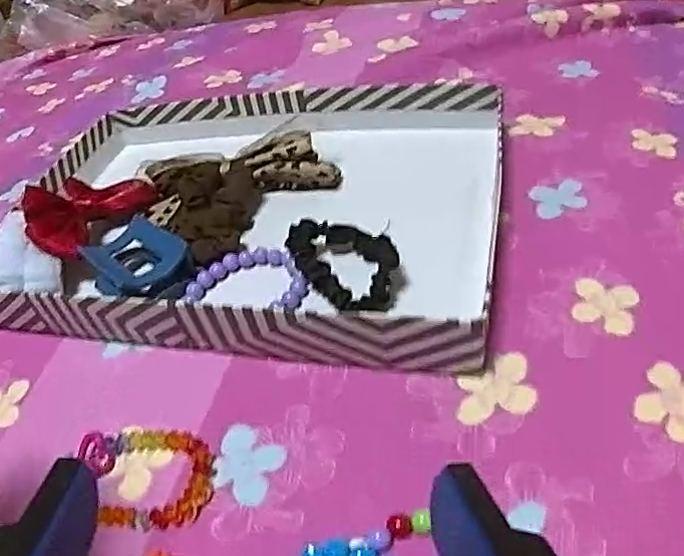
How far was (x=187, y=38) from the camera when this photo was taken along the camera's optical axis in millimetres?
766

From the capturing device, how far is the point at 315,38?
633 mm

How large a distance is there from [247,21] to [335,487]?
2.273 ft

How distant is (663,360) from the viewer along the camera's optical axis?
257 millimetres

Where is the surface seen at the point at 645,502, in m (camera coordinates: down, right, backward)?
(0.084, 0.122, -0.209)

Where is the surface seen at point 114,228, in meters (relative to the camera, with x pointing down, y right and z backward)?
(-0.037, -0.162, -0.419)

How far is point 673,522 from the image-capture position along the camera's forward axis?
0.652ft

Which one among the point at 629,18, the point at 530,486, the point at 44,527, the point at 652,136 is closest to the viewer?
the point at 44,527

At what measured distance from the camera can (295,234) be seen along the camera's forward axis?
0.34m

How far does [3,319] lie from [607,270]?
0.36 m

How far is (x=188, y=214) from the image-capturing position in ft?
1.26

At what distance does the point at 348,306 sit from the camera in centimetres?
30.8

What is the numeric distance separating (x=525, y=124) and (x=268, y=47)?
1.131 ft

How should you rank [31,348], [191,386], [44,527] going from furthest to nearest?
[31,348], [191,386], [44,527]

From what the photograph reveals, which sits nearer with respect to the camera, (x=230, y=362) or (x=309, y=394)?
(x=309, y=394)

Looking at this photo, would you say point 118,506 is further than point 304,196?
No

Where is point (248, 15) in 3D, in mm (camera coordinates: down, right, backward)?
(-423, -140, -915)

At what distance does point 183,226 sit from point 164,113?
6.68 inches

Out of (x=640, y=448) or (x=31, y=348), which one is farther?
(x=31, y=348)

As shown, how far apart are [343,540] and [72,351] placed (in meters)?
0.21

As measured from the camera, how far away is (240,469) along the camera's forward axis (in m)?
0.26

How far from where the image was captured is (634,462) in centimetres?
22.3

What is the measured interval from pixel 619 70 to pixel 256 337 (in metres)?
0.41
